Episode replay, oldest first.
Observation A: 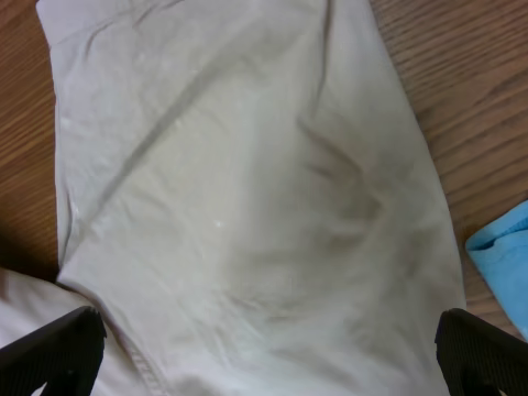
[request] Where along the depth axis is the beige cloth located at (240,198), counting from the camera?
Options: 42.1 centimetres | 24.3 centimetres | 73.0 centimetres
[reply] 24.3 centimetres
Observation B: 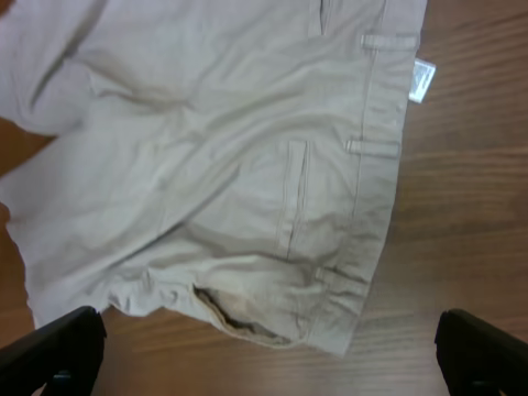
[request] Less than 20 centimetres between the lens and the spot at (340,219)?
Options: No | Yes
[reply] No
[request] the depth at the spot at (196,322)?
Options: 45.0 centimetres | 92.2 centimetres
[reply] 45.0 centimetres
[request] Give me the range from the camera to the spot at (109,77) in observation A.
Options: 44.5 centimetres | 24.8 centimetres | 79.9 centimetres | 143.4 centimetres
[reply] 24.8 centimetres
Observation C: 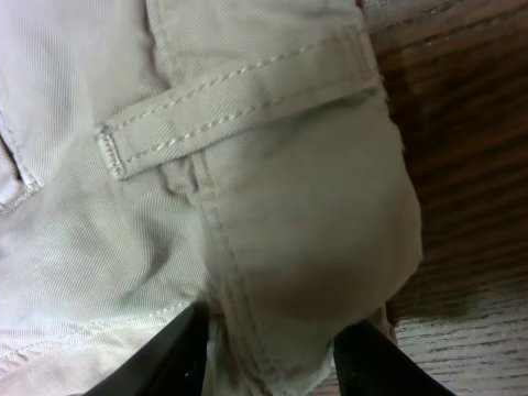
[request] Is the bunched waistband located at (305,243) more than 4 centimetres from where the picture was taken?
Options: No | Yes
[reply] Yes
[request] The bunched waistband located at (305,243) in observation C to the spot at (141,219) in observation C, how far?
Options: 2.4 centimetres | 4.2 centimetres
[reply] 4.2 centimetres
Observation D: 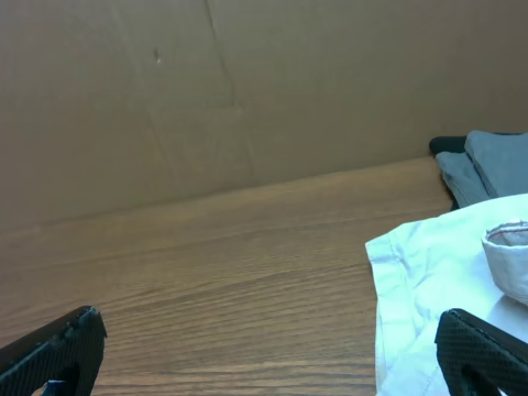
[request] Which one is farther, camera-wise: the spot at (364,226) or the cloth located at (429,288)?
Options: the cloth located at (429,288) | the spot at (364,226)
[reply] the spot at (364,226)
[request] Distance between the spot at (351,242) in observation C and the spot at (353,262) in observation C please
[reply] 0.5 centimetres.
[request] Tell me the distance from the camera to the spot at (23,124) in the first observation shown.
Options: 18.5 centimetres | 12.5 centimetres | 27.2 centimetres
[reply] 27.2 centimetres
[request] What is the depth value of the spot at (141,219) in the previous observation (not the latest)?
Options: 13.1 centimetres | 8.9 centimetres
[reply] 8.9 centimetres
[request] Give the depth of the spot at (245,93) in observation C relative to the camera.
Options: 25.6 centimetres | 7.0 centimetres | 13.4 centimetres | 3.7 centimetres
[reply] 7.0 centimetres
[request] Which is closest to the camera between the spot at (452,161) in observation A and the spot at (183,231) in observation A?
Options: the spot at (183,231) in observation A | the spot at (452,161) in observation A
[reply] the spot at (452,161) in observation A
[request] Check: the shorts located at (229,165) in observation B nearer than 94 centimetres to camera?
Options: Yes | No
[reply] Yes
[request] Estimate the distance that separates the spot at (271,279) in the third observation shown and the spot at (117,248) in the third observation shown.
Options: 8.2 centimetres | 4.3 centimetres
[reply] 4.3 centimetres
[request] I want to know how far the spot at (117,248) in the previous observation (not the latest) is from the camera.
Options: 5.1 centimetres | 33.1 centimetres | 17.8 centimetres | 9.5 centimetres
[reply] 9.5 centimetres
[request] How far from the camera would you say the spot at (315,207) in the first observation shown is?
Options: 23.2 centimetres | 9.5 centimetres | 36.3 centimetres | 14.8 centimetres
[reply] 23.2 centimetres
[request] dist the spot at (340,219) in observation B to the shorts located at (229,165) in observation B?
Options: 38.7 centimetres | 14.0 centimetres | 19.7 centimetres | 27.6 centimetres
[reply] 14.0 centimetres
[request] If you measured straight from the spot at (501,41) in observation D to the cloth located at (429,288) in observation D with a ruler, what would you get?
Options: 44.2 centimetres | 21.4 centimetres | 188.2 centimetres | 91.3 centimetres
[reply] 44.2 centimetres
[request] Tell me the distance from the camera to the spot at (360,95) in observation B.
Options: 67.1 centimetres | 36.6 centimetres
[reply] 36.6 centimetres
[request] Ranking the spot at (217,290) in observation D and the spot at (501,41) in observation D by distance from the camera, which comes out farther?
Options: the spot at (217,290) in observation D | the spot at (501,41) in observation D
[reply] the spot at (501,41) in observation D
